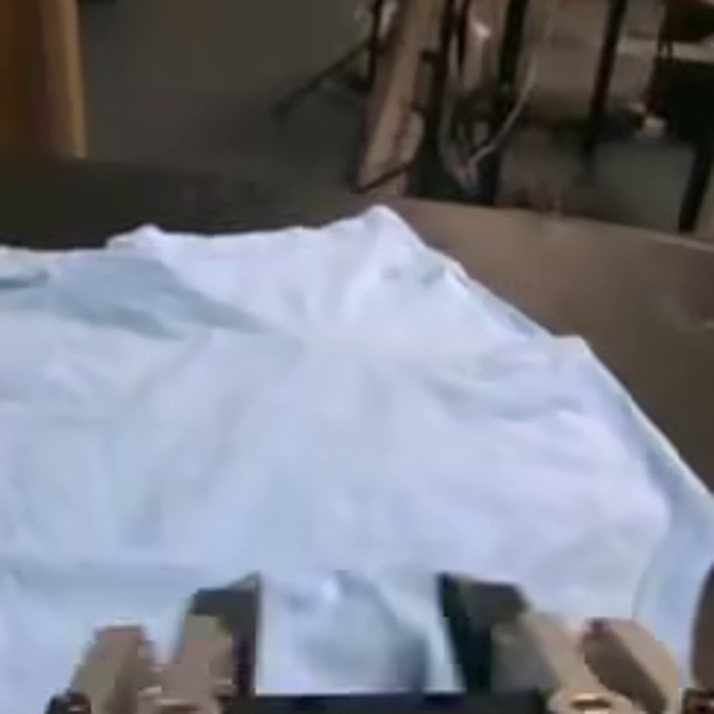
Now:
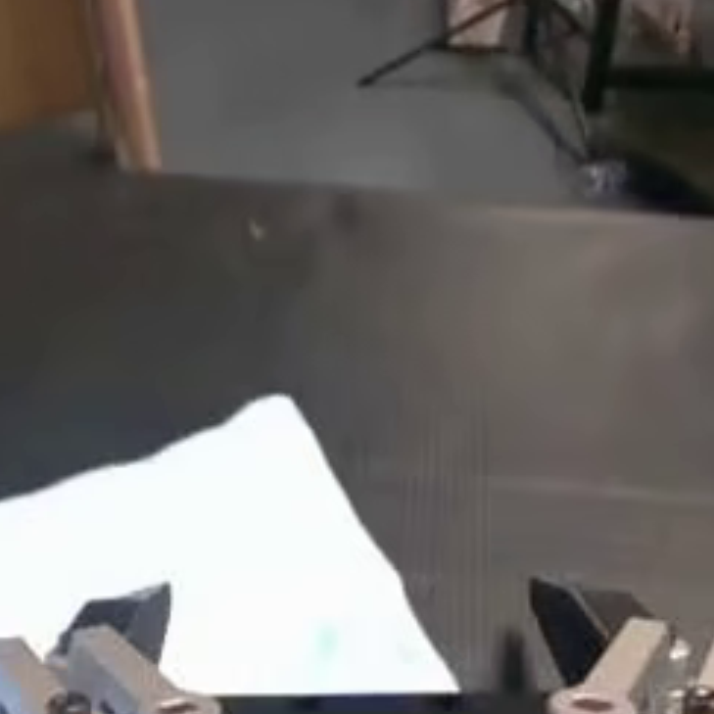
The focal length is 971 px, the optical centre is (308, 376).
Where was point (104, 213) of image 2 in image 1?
[89, 178]
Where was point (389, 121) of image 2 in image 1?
hidden
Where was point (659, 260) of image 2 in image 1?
[438, 219]
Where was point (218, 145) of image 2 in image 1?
hidden
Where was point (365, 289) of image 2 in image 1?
[255, 220]
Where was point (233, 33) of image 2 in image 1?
hidden
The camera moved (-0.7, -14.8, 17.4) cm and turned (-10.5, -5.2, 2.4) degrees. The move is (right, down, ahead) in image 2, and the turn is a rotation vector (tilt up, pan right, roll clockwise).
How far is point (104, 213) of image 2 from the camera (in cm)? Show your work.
In image 1: (89, 178)
Lens distortion: small
Corrected for the turn = (89, 178) rotated by (10.5, 5.2, -2.4) degrees = (159, -4)
Parallax in y = -4 - 213 = -217 px
Pixels from centre = -4 - 376 = -380 px
Depth = (focal length * move down - pixels from centre * move ahead) / parallax = (971 * (-14.8) - (-380) * 17.4) / (-217) = (-14370.8 - (-6612)) / (-217) = -7758.8 / (-217) = 35.8 cm
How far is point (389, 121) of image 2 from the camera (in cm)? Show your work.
In image 1: hidden, so can't triangulate
Depth ~ 207.1 cm
